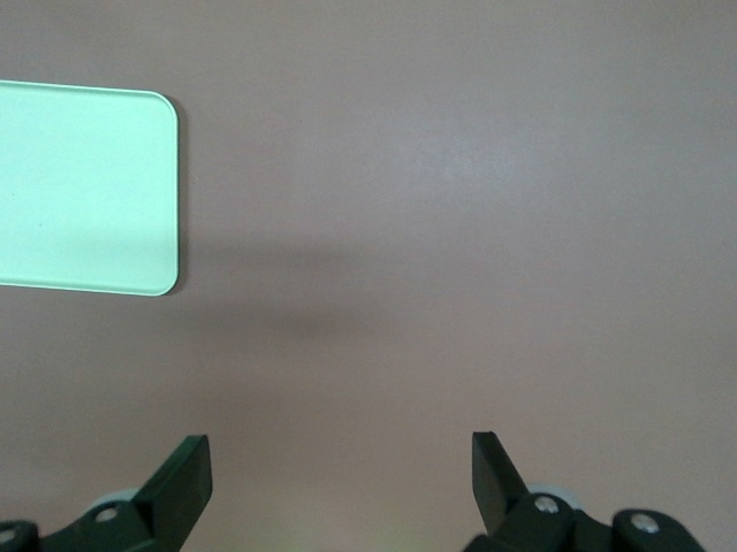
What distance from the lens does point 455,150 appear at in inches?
22.35

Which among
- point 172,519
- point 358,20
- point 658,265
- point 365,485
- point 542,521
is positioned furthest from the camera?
point 365,485

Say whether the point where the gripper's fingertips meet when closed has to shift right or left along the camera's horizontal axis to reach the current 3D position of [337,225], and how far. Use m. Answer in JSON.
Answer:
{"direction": "left", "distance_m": 0.033}

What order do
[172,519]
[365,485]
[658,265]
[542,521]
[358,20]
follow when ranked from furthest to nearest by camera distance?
1. [365,485]
2. [658,265]
3. [358,20]
4. [172,519]
5. [542,521]

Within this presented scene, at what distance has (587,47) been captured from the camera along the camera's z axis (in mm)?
540

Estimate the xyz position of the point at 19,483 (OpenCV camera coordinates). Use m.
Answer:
(-0.539, 0.315, 0.677)

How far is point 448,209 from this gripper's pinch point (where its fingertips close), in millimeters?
458

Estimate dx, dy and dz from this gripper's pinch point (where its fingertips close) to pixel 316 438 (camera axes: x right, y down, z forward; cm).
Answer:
(-7.0, 17.5, 48.5)

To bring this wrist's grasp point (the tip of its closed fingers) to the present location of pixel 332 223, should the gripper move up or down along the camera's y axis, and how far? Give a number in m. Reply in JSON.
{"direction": "up", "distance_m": 0.131}

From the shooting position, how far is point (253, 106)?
56.4 centimetres

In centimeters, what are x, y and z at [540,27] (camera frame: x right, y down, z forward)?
(20.6, -30.6, 53.8)

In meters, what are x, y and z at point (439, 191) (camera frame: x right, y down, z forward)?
(0.088, -0.112, 0.578)

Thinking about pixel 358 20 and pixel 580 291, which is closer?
pixel 358 20

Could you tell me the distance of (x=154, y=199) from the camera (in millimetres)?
586

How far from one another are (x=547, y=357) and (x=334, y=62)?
481mm

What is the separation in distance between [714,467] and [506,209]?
0.490 m

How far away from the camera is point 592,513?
0.661 metres

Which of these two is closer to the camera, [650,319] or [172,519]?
[172,519]

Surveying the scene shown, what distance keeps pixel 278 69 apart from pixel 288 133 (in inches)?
3.10

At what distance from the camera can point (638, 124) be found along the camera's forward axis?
556mm

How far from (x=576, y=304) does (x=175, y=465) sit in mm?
581

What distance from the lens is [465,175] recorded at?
573 mm

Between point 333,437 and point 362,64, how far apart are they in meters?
0.509

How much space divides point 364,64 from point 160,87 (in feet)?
0.856

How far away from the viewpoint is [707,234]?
57.9 centimetres

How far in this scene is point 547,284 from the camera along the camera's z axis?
1.959ft

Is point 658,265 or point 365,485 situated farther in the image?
point 365,485
